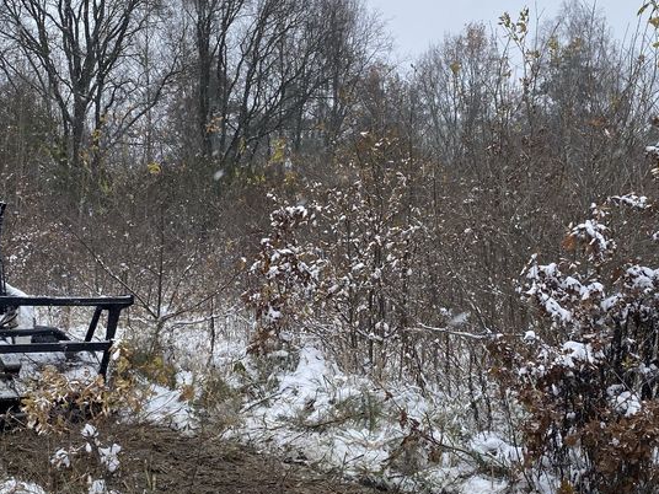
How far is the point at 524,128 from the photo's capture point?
720 centimetres

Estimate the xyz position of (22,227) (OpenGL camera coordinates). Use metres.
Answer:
(-5.28, 0.32, -14.25)

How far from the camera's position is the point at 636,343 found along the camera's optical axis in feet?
16.2

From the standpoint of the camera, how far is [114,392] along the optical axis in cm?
531

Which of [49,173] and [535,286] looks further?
[49,173]

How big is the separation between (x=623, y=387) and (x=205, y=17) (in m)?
25.3

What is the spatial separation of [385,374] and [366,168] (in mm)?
2849

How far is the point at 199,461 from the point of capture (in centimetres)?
636

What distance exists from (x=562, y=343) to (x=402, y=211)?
15.6 ft

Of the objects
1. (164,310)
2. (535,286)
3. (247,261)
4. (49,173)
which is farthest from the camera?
(49,173)

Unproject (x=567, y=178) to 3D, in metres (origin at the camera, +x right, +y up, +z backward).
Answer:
(1.93, 0.55, -6.36)

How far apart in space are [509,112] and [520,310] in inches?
74.3

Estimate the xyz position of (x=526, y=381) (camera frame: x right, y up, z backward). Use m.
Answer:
(1.26, -0.86, -4.98)

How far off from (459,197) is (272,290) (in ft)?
7.02

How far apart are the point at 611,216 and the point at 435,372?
8.88 feet

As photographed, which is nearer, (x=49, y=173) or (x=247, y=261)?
(x=247, y=261)

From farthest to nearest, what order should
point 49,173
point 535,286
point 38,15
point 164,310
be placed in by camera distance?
point 38,15, point 49,173, point 164,310, point 535,286

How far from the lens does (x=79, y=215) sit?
14196 mm

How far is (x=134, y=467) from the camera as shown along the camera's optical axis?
6.02 meters

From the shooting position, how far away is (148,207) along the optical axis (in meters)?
12.5

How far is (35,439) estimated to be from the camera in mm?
6577

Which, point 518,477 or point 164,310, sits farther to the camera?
point 164,310

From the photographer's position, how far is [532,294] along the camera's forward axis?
4.85m
